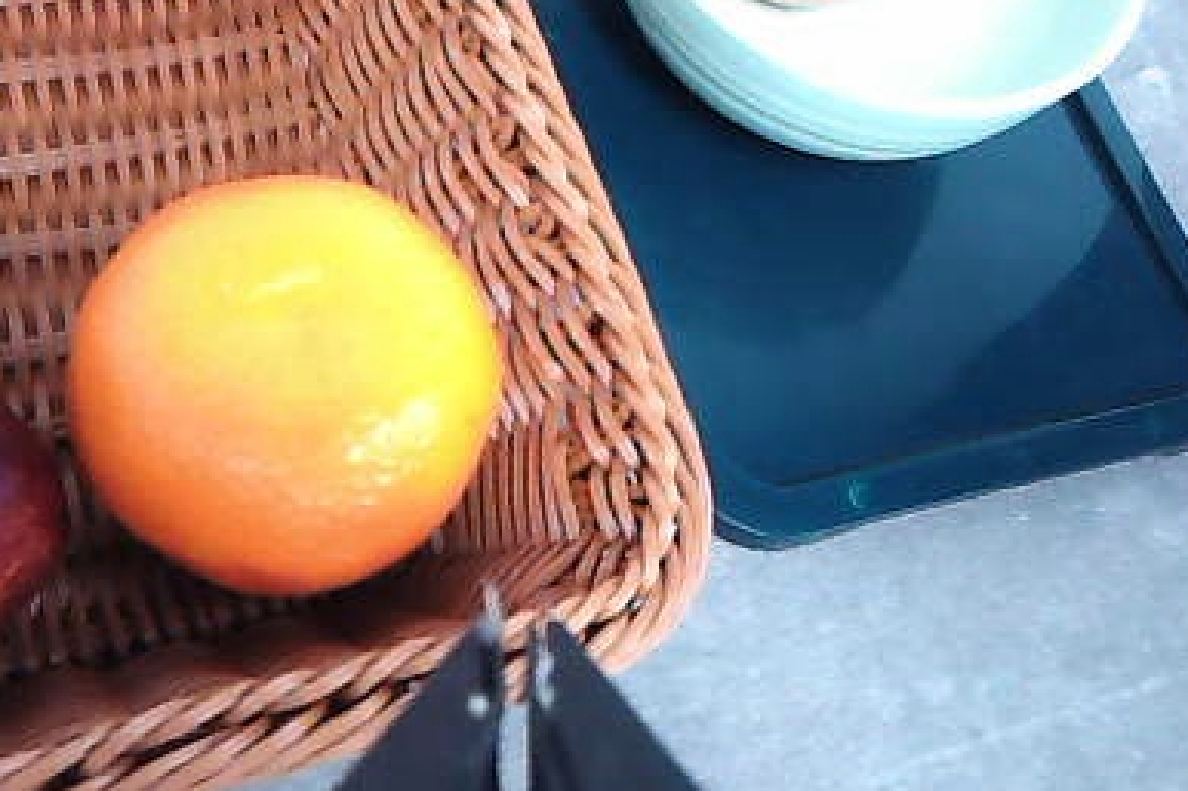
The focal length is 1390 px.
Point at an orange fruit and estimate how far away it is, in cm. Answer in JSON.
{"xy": [287, 370], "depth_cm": 22.8}
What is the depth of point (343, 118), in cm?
31.8
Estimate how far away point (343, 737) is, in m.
0.21
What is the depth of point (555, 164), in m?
0.27
